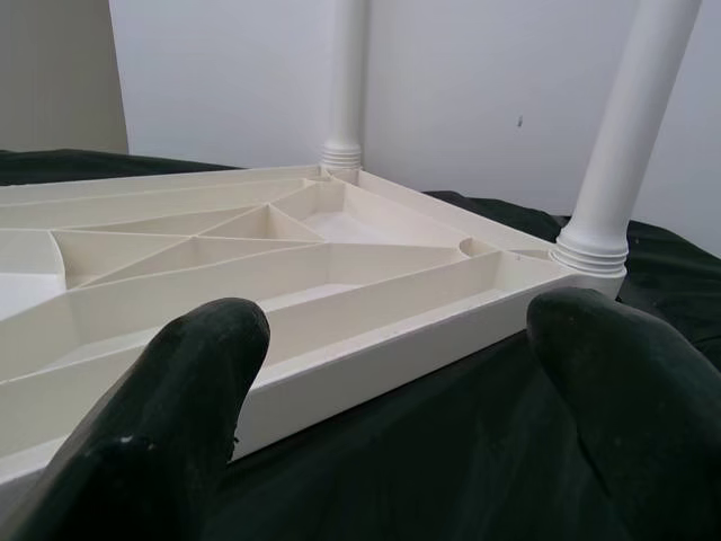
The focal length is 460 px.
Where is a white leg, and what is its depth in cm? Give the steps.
Location: (341, 149)
Edges: (333, 83), (364, 85)
Size in pixels = sqrt((364 - 333)^2 + (85 - 83)^2) = 31 px
Real size: about 3.5 cm
Depth = focal length * real size / size in pixels = 460 * 3.5 / 31 = 51.9 cm
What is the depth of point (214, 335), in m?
0.078
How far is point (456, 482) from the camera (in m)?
0.178
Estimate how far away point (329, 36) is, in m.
0.505
